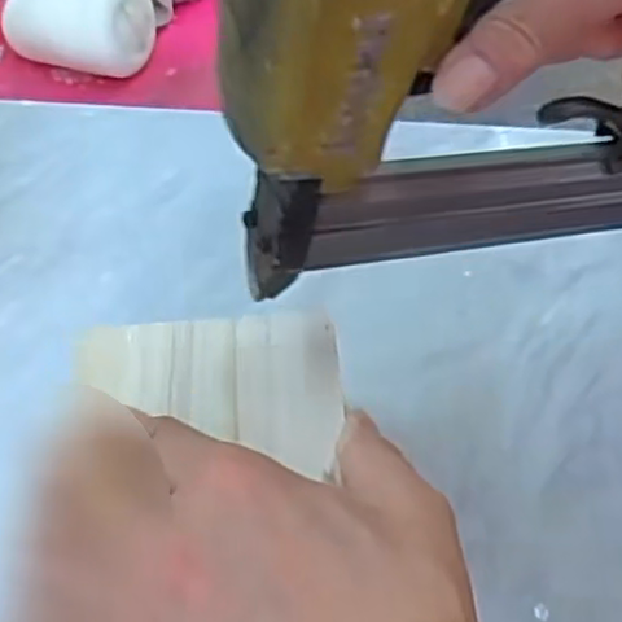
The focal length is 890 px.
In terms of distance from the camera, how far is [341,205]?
1.004ft

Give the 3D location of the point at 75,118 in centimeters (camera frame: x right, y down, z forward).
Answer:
(-14.5, -11.9, 53.8)

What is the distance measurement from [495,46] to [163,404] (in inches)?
6.71

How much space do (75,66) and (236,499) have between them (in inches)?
17.19

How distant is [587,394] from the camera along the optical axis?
0.395 metres

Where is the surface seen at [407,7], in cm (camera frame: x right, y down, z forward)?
(2.6, -8.0, 23.5)

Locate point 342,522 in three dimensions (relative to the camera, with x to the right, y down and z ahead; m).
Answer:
(0.008, 0.057, 0.244)

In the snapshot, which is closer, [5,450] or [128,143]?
[5,450]

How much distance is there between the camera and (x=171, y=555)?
23.9 centimetres

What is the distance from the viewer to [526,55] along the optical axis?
25.9 cm

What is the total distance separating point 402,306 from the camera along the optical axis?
16.94 inches

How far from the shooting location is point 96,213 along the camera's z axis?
0.487 meters

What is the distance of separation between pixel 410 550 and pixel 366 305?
0.198 metres

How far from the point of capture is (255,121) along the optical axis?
255 mm

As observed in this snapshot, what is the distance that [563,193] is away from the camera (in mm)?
349

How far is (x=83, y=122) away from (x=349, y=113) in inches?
12.79

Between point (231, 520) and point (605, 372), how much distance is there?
8.73 inches

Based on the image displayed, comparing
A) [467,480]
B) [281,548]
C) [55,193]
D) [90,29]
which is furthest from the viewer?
[90,29]

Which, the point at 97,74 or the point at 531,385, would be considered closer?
the point at 531,385

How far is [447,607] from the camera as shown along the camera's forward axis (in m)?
0.233

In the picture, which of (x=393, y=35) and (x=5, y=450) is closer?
(x=393, y=35)

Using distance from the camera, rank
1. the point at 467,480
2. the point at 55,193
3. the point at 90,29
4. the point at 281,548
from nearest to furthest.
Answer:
the point at 281,548, the point at 467,480, the point at 55,193, the point at 90,29
